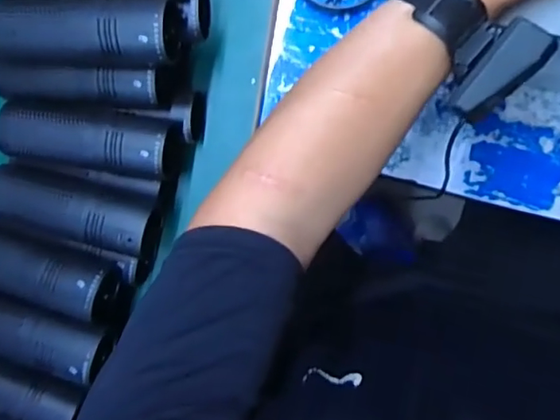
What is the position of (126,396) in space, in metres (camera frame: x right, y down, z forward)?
(-0.082, 0.100, 0.290)

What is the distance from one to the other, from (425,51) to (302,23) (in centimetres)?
24.6

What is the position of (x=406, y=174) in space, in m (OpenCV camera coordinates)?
(0.128, -0.037, 0.560)

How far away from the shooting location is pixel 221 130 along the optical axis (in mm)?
567

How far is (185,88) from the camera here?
0.55 m

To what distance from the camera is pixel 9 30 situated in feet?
1.46

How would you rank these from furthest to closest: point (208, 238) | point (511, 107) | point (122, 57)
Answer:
1. point (511, 107)
2. point (122, 57)
3. point (208, 238)

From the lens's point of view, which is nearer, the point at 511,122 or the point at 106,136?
the point at 106,136

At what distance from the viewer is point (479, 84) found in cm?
35.7

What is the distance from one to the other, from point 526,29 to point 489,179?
0.23 meters

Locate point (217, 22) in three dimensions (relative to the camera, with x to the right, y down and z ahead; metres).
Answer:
(-0.066, -0.199, 0.561)

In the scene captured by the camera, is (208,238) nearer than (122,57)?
Yes

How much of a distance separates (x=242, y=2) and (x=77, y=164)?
0.791 ft

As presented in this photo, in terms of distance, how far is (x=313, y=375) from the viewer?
354 mm

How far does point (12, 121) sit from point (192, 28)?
186 mm

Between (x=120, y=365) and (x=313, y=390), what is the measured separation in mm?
117

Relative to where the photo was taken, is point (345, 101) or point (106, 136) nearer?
point (345, 101)

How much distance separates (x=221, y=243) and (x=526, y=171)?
0.36 metres

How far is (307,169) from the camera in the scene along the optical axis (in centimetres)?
34.0

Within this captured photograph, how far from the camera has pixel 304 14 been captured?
566mm

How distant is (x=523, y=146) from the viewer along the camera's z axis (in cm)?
55.6

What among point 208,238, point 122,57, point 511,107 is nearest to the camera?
point 208,238

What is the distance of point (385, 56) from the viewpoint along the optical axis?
13.80 inches
